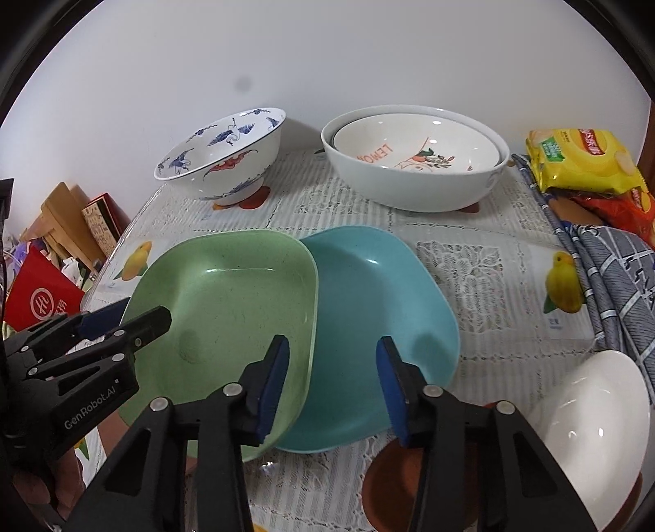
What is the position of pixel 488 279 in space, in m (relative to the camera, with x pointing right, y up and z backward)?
(0.127, 0.000, -0.178)

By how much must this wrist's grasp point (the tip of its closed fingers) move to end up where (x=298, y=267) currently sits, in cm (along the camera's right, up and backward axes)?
(-2.2, 4.4, -2.8)

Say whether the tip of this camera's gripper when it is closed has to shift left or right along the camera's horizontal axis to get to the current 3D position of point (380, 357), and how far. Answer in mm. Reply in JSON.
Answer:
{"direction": "right", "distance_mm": 20}

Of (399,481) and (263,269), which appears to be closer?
(399,481)

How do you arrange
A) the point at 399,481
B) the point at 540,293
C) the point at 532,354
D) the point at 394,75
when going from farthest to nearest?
1. the point at 394,75
2. the point at 540,293
3. the point at 532,354
4. the point at 399,481

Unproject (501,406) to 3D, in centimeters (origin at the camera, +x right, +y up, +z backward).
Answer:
(5.6, -4.3, -6.3)

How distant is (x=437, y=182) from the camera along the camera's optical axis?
0.553ft

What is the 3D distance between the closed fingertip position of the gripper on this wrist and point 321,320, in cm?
4.8

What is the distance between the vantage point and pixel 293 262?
0.159 meters

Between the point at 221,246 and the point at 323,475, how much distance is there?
0.168m

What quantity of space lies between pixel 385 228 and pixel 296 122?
23.3 cm

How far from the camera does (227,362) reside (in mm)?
141

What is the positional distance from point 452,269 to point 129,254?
0.401m

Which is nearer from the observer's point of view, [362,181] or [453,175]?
[453,175]

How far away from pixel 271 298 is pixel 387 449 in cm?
11.4

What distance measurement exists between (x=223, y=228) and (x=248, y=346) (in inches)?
6.70

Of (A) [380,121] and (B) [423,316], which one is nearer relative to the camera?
(B) [423,316]

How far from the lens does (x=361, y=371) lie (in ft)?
0.496

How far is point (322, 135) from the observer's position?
0.223 metres

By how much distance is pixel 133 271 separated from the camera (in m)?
0.253

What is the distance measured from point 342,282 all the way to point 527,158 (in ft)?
1.092

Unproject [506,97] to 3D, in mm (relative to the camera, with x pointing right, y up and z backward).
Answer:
(244, 255, -220)

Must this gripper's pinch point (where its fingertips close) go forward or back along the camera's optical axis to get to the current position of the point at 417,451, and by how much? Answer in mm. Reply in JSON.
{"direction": "back", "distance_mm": 22}

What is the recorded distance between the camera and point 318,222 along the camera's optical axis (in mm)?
244

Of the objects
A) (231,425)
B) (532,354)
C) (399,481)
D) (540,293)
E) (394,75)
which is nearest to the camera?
(231,425)

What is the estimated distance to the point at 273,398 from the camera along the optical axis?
8.3 centimetres

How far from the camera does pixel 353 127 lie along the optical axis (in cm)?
26.4
